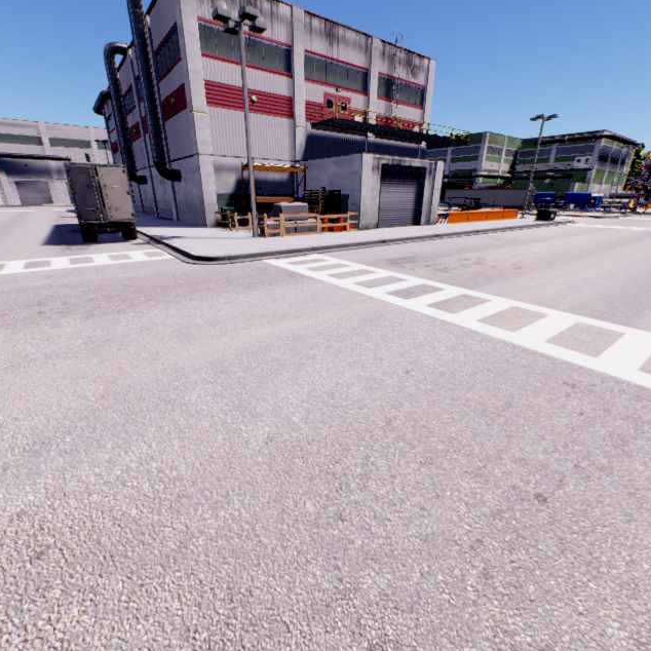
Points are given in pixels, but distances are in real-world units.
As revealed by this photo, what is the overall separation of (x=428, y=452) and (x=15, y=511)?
13.0 feet

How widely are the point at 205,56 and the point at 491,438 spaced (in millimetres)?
27666

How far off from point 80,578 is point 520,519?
3542 mm

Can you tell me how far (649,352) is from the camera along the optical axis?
6000 millimetres

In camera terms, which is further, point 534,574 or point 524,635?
point 534,574

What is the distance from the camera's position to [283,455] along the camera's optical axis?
356 centimetres

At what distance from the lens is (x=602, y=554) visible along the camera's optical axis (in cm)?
260

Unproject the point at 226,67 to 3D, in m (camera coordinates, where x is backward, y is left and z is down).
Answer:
(-22.43, 6.74, -17.56)

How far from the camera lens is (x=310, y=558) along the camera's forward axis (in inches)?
101

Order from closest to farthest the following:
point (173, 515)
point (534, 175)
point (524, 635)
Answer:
point (524, 635) < point (173, 515) < point (534, 175)

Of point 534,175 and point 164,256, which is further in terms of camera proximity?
point 534,175

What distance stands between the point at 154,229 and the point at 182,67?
10.9 meters

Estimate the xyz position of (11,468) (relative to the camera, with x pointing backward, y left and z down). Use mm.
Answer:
(-3352, 3214, 1471)

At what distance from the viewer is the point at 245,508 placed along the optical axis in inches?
116

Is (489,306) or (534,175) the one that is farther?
(534,175)

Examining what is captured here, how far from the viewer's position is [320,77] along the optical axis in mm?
26799

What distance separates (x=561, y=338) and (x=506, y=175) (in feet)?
288

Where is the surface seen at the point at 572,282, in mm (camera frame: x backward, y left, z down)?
(-10811, -8104, -1388)

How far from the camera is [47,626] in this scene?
83.8 inches

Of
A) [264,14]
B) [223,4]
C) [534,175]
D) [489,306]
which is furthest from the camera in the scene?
[534,175]

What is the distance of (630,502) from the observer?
305 centimetres

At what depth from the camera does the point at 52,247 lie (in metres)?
16.8

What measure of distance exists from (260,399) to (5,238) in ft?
81.8
